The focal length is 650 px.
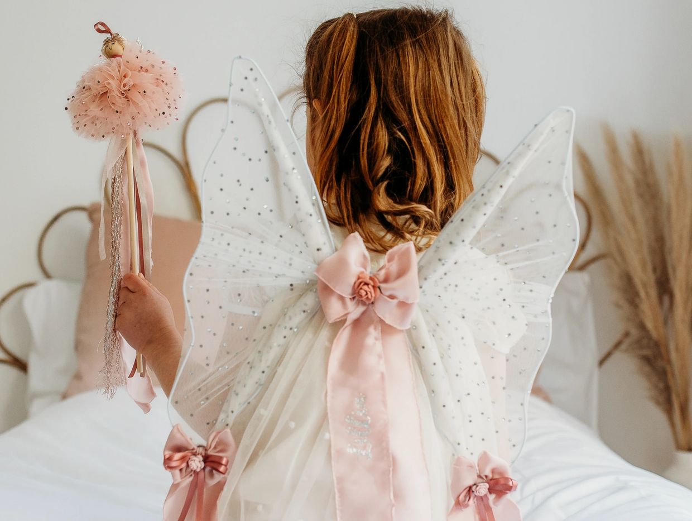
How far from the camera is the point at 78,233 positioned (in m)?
2.04

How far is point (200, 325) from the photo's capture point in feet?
2.43

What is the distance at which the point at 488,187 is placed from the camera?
28.9 inches

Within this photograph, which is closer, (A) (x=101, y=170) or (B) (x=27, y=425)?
(B) (x=27, y=425)

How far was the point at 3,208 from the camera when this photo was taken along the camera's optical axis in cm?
201

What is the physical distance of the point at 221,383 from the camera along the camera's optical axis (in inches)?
30.1

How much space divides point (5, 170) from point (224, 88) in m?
0.71

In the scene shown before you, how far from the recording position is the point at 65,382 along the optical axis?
6.28ft

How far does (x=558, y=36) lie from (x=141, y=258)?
62.8 inches

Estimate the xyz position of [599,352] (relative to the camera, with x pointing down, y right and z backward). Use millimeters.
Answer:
(302, 831, -2119)

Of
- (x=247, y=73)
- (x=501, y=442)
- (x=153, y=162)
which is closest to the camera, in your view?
(x=247, y=73)

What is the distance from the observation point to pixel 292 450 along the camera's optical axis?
0.70 meters

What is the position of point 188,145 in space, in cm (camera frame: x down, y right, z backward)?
(-37, -50, -206)

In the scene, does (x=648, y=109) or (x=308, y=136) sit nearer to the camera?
(x=308, y=136)

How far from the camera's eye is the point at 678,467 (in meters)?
1.89

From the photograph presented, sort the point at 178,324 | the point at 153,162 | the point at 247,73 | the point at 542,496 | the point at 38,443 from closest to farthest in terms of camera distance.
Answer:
the point at 247,73
the point at 542,496
the point at 38,443
the point at 178,324
the point at 153,162

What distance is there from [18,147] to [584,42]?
1806mm

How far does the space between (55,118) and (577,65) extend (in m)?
1.65

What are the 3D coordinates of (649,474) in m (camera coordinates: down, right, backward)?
(0.45, 0.64, -1.37)

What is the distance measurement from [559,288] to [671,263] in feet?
1.09

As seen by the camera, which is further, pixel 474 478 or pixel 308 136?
pixel 308 136

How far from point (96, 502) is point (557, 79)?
177 cm

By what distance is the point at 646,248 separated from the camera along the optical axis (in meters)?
1.95
